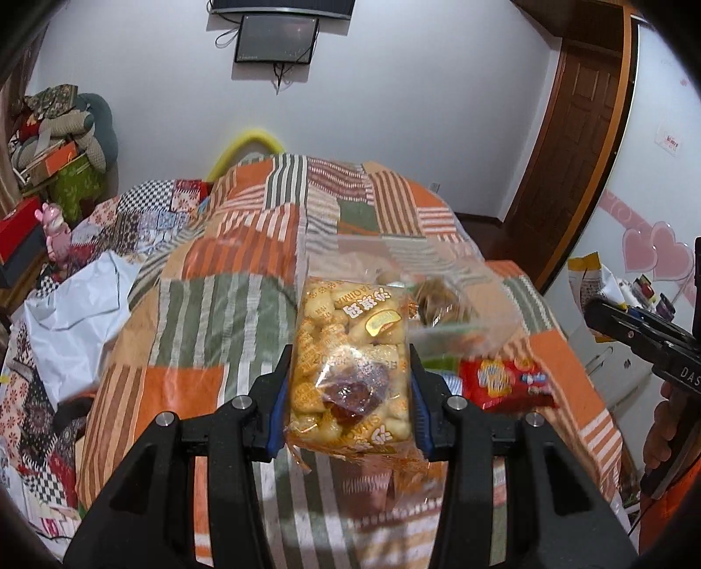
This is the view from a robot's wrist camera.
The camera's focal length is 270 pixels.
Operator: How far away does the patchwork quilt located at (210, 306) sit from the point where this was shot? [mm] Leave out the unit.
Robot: 297
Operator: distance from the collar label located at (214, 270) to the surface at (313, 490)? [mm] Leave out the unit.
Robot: Collar label not visible
